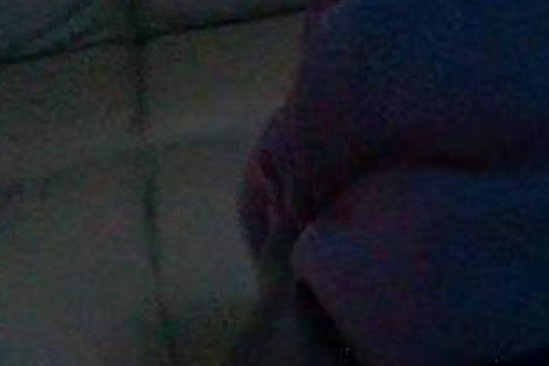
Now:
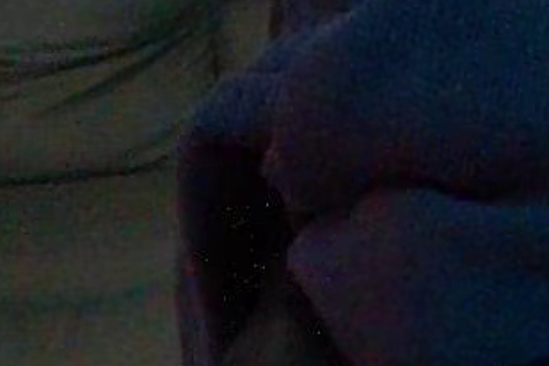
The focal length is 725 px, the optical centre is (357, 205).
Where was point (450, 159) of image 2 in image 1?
moved
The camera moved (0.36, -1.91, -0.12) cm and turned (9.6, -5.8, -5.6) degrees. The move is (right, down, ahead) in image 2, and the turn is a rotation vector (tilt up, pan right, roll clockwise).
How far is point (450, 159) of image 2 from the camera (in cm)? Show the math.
Match in image 1: it moved, so can't triangulate
Depth ≈ 6.0 cm
